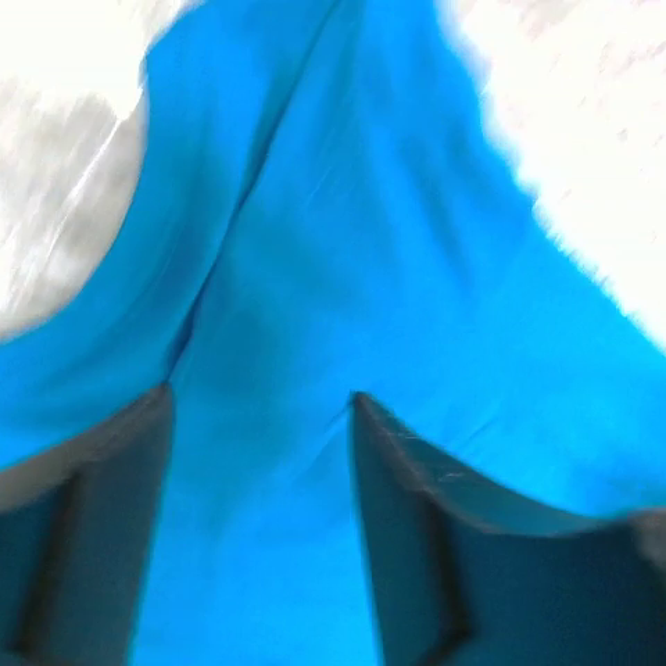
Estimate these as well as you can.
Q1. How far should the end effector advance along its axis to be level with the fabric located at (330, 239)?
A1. 9.9 centimeters

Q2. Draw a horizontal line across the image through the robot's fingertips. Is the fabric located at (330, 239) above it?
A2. Yes

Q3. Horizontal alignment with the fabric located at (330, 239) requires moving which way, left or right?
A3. Right

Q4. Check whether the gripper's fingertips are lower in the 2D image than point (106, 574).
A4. No

